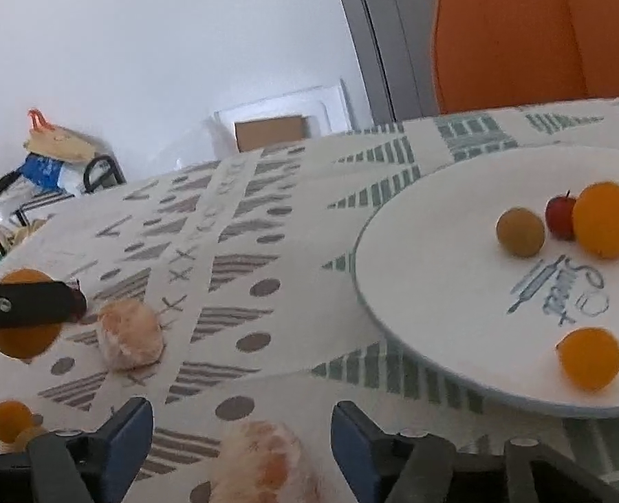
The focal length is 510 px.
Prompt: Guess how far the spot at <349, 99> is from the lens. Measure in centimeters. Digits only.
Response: 169.4

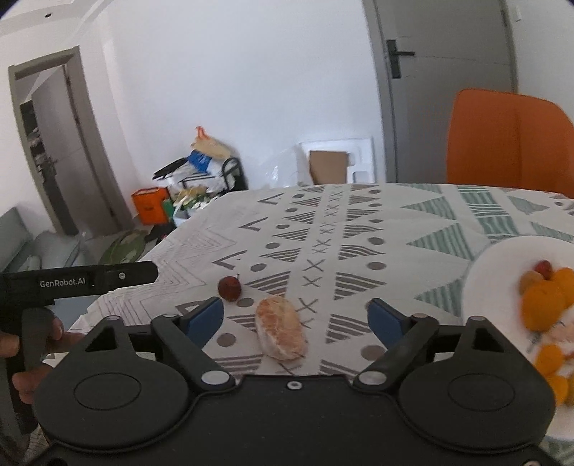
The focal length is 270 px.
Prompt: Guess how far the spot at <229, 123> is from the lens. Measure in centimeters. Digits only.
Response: 172.9

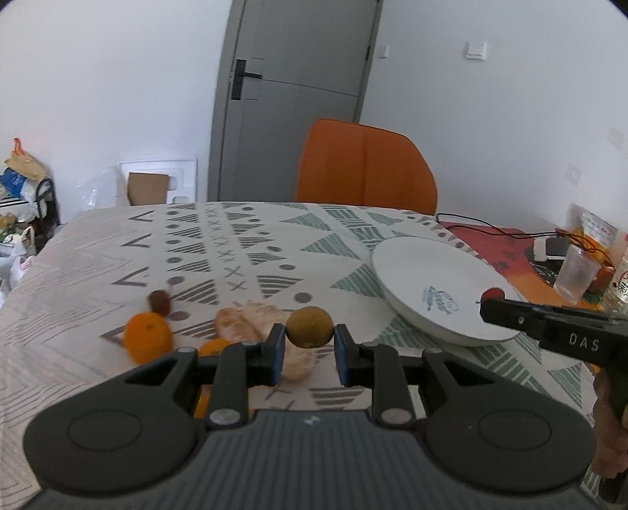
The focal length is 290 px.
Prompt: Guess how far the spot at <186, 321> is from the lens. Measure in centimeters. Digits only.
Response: 24.2

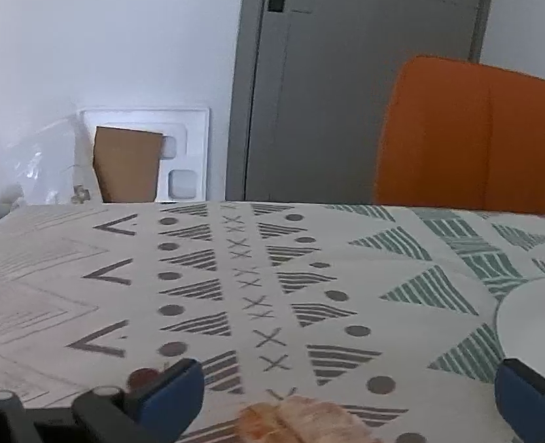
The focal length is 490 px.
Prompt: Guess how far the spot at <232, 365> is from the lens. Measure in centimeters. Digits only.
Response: 29.4

